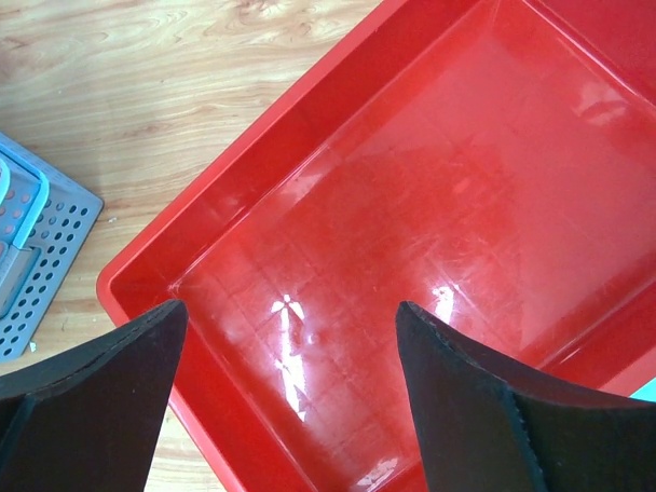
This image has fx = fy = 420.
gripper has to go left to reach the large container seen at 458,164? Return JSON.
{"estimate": false}
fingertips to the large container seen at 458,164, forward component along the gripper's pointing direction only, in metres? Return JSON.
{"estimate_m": 0.200}
